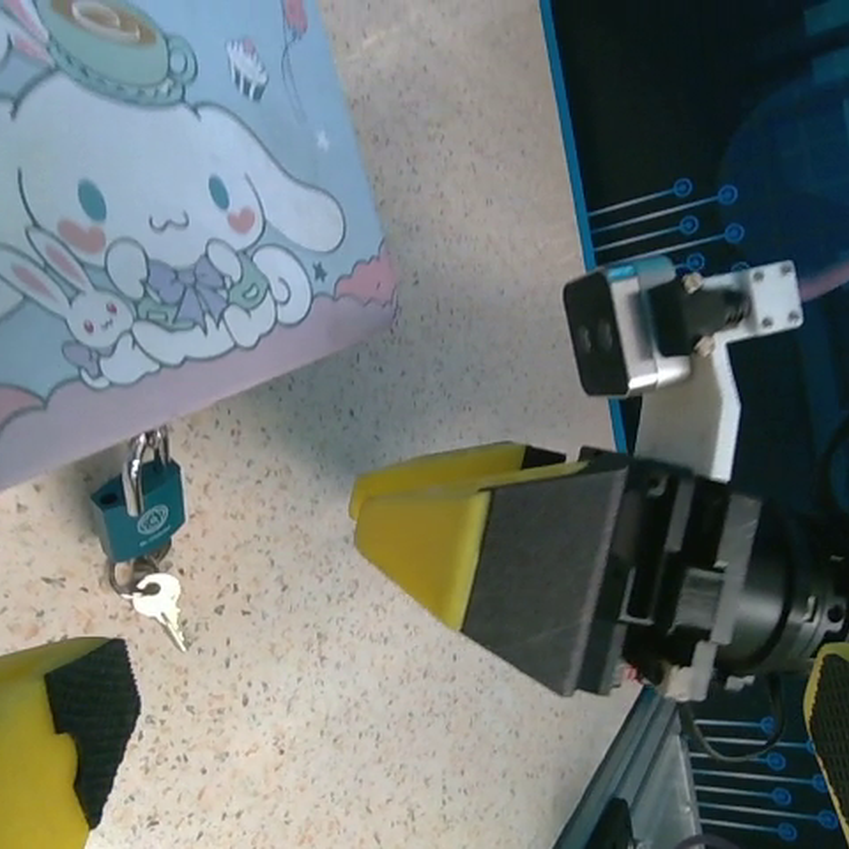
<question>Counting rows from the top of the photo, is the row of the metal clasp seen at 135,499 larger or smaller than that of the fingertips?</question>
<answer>Smaller.</answer>
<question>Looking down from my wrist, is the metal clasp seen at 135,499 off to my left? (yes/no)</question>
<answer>Yes.</answer>
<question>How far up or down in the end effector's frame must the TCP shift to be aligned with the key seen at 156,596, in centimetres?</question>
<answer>down by 7.5</answer>
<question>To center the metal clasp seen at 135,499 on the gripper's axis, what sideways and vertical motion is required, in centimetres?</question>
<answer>left by 9.0, down by 3.0</answer>
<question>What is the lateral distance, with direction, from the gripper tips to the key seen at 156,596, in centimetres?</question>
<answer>left by 9.8</answer>
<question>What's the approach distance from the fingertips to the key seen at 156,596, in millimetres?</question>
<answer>99</answer>
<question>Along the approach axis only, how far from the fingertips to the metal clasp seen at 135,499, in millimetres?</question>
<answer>86</answer>
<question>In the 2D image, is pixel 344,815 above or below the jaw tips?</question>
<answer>Below.</answer>
